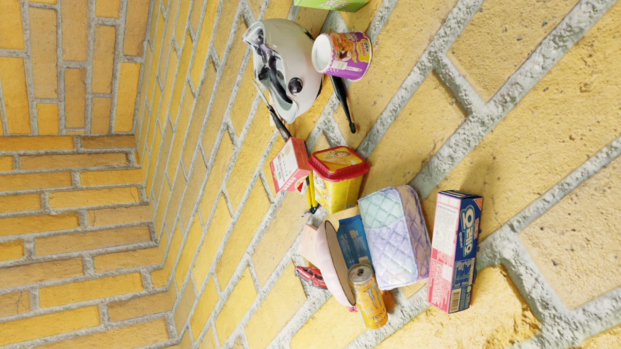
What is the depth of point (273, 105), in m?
1.330
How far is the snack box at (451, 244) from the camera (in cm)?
76.8
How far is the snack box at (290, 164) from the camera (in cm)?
123.2
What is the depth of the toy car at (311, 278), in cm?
119.5
